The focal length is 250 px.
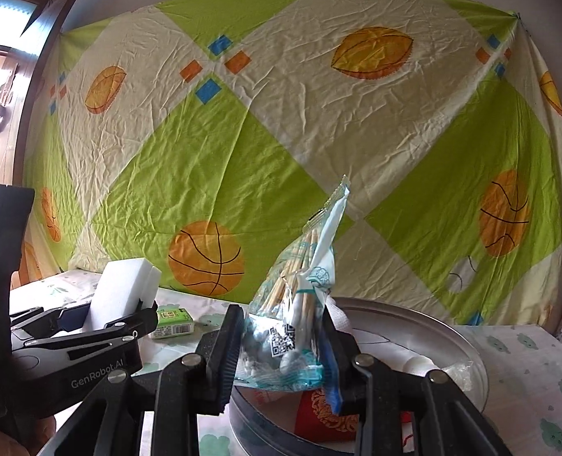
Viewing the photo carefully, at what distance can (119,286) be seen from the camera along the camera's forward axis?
0.165 m

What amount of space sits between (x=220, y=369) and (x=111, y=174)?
20.17 inches

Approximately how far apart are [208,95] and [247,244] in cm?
26.5

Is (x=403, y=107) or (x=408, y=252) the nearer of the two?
(x=403, y=107)

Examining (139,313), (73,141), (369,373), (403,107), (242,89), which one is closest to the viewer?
(369,373)

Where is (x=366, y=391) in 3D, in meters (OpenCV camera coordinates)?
(0.026, 0.047, 0.060)

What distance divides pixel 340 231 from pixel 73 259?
0.685 m

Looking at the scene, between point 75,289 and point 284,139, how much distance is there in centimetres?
53.1

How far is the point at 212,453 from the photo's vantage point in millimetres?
138

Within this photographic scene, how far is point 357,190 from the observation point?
0.365 m

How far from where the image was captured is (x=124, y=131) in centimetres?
41.3

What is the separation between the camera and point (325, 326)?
0.092 metres

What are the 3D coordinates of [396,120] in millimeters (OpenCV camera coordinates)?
(181, -171, 341)

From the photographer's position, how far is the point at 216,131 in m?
0.383

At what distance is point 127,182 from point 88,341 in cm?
40.8

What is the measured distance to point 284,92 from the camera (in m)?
0.359

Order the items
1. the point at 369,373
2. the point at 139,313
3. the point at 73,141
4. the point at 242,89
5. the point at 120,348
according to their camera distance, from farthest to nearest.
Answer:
1. the point at 73,141
2. the point at 242,89
3. the point at 139,313
4. the point at 120,348
5. the point at 369,373

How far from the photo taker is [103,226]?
0.454 m

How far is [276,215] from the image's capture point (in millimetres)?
388

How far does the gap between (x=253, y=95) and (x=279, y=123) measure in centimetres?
6.6

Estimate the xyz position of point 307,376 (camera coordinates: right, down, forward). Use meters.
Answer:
(0.010, 0.053, 0.080)

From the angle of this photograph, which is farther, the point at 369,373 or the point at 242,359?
the point at 242,359

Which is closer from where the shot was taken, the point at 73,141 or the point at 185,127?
the point at 185,127
